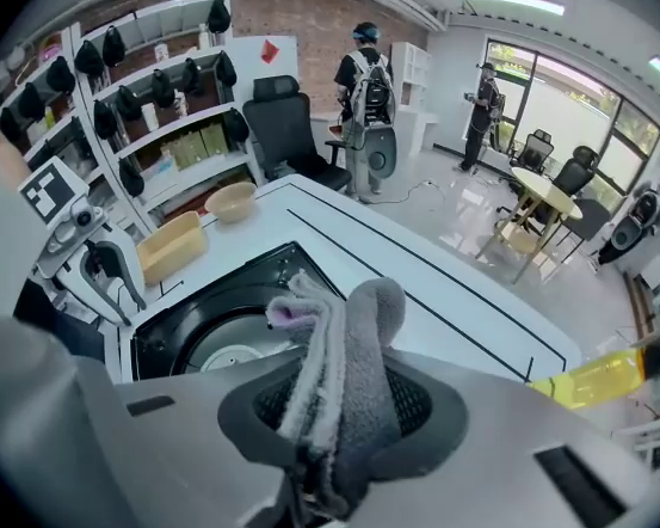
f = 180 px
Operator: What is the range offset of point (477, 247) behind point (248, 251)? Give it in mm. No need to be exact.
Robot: 1063
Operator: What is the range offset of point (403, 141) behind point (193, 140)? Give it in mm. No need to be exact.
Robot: 1481
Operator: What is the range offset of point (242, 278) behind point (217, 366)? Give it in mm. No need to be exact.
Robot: 51
